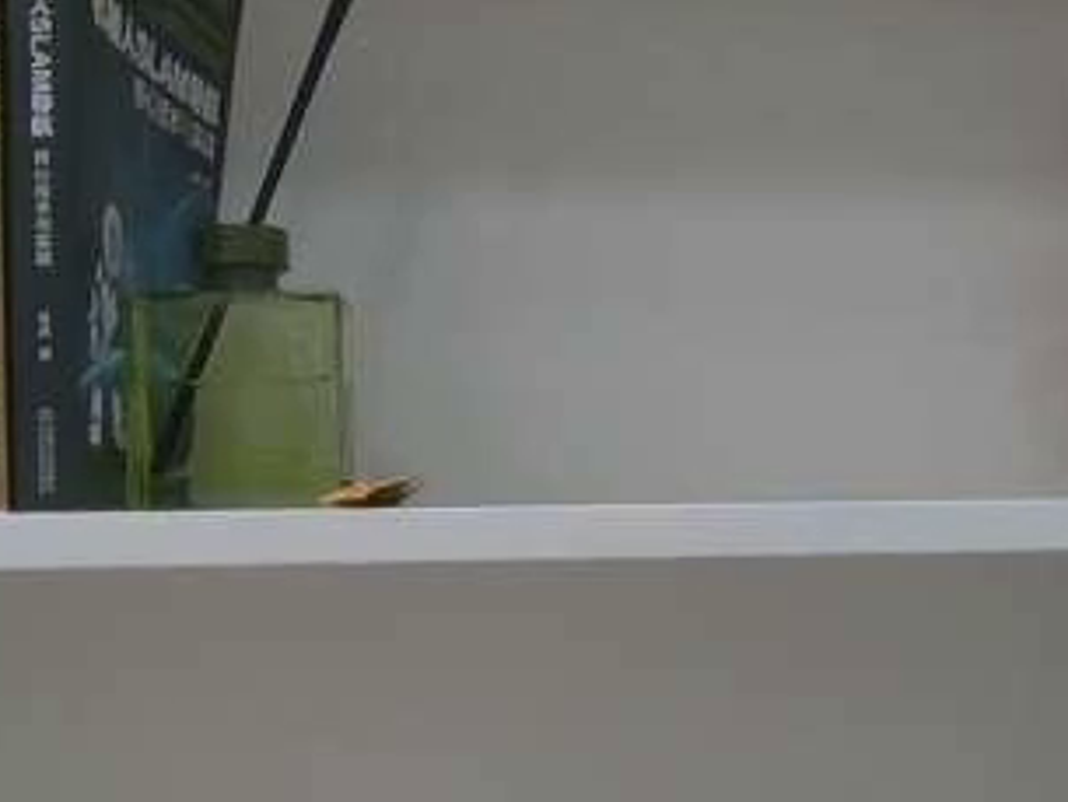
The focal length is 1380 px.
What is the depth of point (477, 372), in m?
0.699
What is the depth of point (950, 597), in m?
0.728
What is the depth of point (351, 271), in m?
0.692
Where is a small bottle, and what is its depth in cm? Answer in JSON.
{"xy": [239, 355], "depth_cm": 56.5}
